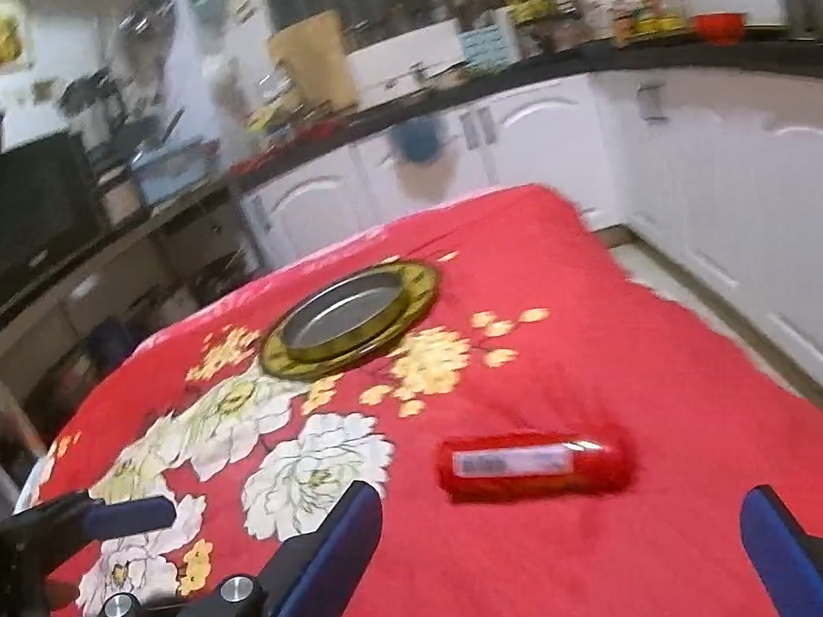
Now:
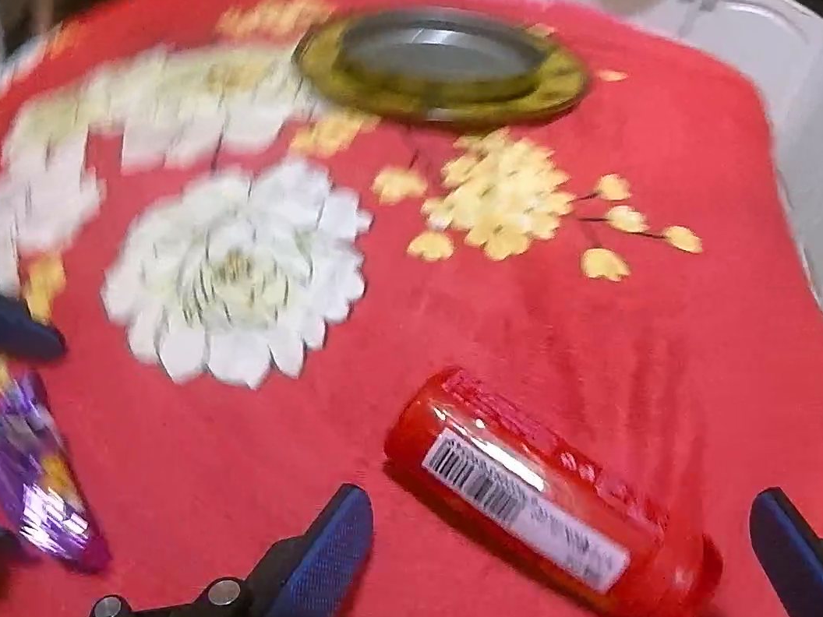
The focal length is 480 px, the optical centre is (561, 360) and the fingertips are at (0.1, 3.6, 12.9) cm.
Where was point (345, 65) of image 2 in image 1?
[296, 356]
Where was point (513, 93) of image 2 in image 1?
[401, 309]
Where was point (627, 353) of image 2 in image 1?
[534, 384]
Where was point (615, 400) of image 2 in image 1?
[538, 406]
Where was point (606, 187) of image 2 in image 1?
[478, 320]
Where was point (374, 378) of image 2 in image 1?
[420, 472]
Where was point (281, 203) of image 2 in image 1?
[321, 439]
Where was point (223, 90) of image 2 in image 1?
[236, 411]
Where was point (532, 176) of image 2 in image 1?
[439, 343]
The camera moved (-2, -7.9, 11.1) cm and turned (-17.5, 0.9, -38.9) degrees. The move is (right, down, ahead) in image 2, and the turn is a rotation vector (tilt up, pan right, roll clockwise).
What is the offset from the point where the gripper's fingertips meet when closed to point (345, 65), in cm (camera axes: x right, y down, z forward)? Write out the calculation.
Same point in image 1: (296, 356)
Lens distortion: too large to triangulate
Estimated depth ≈ 21.6 cm
Right of the camera ≈ -12.4 cm
Down from the camera ≈ -17.0 cm
From the fingertips = (right, down, depth) − fingertips = (-12.4, -17.0, 21.6) − (0.1, 3.6, 12.9) = (-12.5, -20.6, 8.7) cm
Between the fingers? no
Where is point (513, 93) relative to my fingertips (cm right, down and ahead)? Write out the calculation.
Same point in image 1: (401, 309)
Lens distortion: too large to triangulate
Estimated depth ≈ 23.6 cm
Right of the camera ≈ -2.7 cm
Down from the camera ≈ -14.9 cm
From the fingertips = (right, down, depth) − fingertips = (-2.7, -14.9, 23.6) − (0.1, 3.6, 12.9) = (-2.8, -18.5, 10.7) cm
Between the fingers? no
